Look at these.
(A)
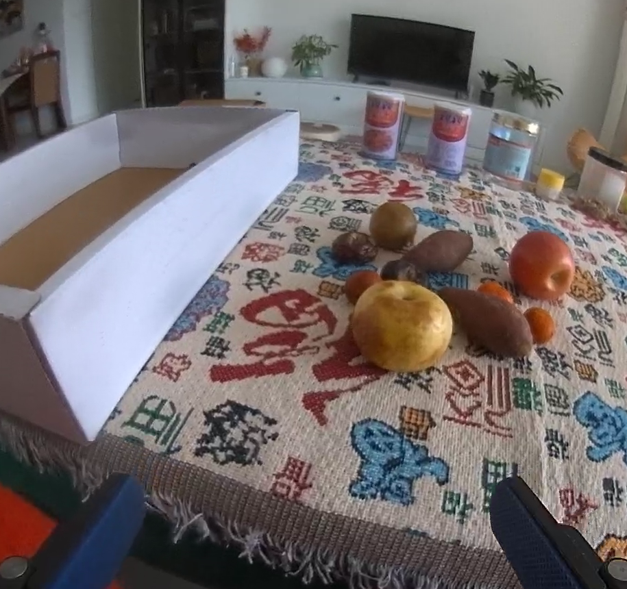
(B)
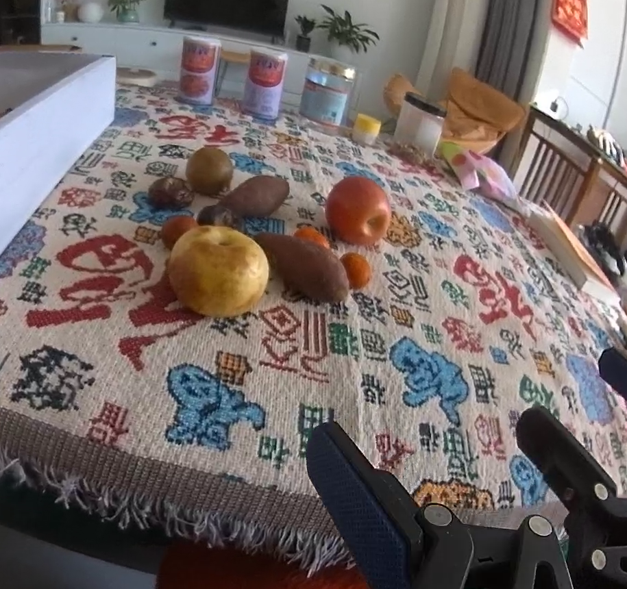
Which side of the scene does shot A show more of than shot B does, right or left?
Left.
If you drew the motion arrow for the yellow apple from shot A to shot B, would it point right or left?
Left.
